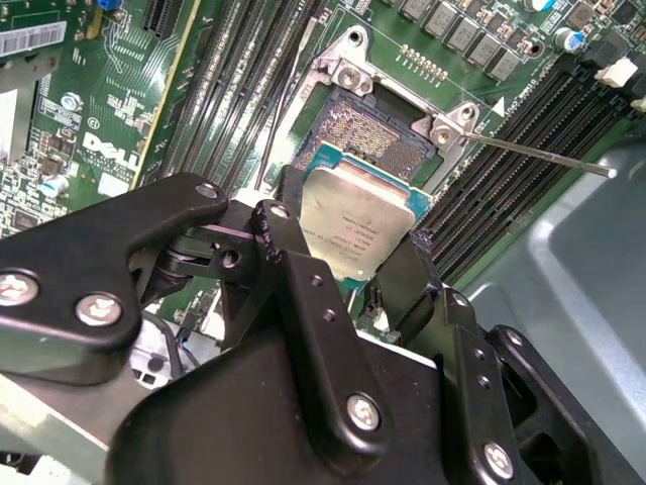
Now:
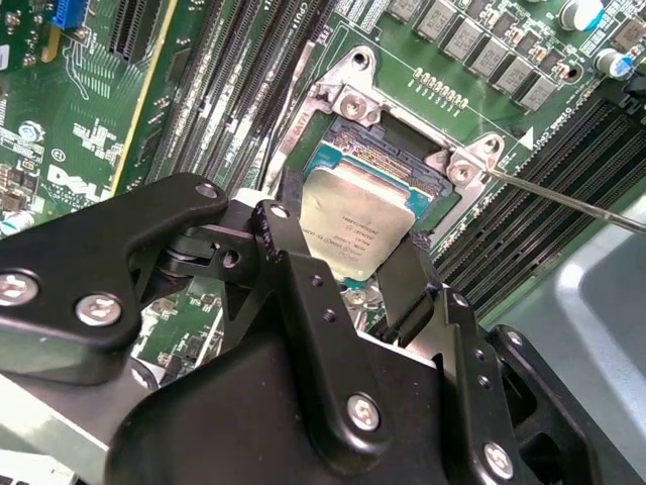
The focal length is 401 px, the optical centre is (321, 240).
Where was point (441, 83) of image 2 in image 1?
[424, 58]
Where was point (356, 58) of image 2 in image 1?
[352, 36]
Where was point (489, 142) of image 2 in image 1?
[466, 110]
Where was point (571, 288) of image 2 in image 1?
[543, 243]
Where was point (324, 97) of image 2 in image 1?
[324, 70]
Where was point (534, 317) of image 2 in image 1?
[511, 272]
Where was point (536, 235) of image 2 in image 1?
[509, 194]
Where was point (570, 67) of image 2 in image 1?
[533, 43]
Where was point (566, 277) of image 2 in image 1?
[539, 233]
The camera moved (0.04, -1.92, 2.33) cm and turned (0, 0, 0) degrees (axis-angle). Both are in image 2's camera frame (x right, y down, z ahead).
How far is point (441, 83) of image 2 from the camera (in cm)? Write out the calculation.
In image 1: (424, 58)
Lens distortion: small
With the camera's turn undone = (424, 58) rotated by (0, 0, 0) degrees = (424, 58)
Shift in y = 58 − 83 = -25 px
Pixels from centre = 58 − 240 = -182 px
Depth = (focal length × move down − pixels from centre × move ahead) ÷ shift = (401 × (-1.92) − (-182) × 2.33) ÷ (-25) = (-769.92 − (-424.06)) ÷ (-25) = -345.86 ÷ (-25) = 13.8 cm
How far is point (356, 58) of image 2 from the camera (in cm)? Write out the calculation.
In image 1: (352, 36)
Lens distortion: small
With the camera's turn undone = (352, 36) rotated by (0, 0, 0) degrees = (352, 36)
Shift in y = 36 − 58 = -22 px
Pixels from centre = 36 − 240 = -204 px
Depth = (focal length × move down − pixels from centre × move ahead) ÷ shift = (401 × (-1.92) − (-204) × 2.33) ÷ (-22) = (-769.92 − (-475.32)) ÷ (-22) = -294.6 ÷ (-22) = 13.4 cm
